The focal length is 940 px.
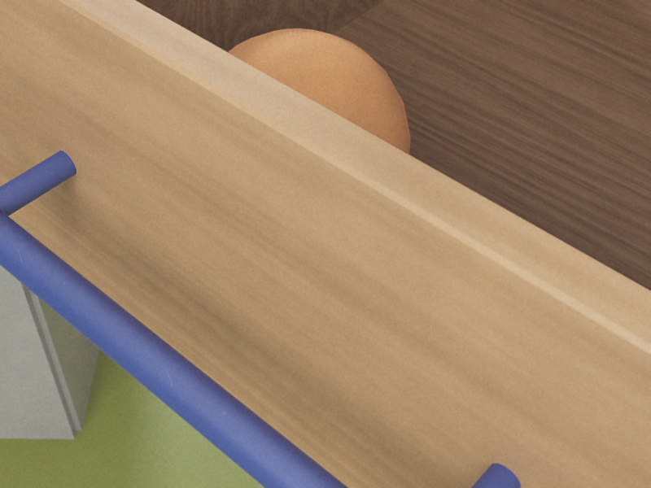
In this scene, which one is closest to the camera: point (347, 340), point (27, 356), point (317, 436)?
point (347, 340)

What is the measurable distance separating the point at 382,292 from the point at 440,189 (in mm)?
29

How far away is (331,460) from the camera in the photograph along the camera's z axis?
0.26 meters

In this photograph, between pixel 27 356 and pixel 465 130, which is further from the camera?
pixel 27 356

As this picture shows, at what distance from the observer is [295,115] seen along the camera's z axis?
18.9cm

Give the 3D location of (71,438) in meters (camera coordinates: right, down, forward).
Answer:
(-0.162, 0.124, 0.602)

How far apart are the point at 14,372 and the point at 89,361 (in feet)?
0.26

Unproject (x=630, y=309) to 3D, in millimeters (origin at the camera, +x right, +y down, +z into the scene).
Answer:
(50, 11, 155)

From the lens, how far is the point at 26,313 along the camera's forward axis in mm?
511

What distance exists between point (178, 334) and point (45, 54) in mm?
91

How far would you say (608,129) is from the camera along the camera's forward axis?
0.37 m

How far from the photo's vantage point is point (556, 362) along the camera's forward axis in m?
0.17

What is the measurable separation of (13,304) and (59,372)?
71 millimetres

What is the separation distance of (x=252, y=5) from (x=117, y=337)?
0.19 meters

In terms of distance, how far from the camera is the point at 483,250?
0.16 m

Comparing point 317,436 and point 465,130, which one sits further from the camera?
point 465,130

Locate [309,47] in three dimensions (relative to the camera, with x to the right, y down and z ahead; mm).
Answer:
(-5, -59, 283)

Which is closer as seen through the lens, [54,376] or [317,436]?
[317,436]

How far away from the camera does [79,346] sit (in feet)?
1.96

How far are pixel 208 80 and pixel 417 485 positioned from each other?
0.11 metres

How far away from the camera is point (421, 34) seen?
416 millimetres

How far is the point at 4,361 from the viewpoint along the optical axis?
0.54 metres

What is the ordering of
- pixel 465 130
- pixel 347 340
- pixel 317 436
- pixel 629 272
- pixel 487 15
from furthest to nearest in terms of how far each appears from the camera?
pixel 487 15 → pixel 465 130 → pixel 629 272 → pixel 317 436 → pixel 347 340
